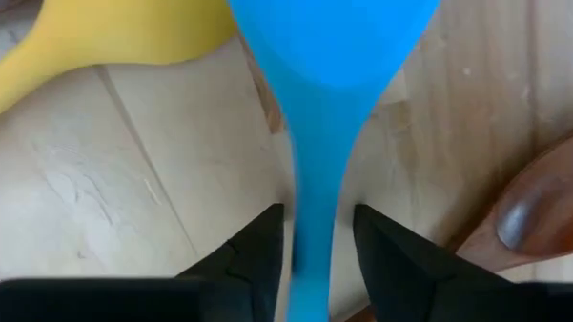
| deeper object, pixel 78,35 vs pixel 85,165 | pixel 85,165 |
| Euclidean pixel 318,200–pixel 380,167 (millimeters) | 25 |
| depth reading for pixel 380,167 (millimeters) | 97 |
| straight-line distance pixel 269,90 to pixel 85,165 (millimeters) | 71 |
| pixel 505,231 depth (millimeters) | 99 |
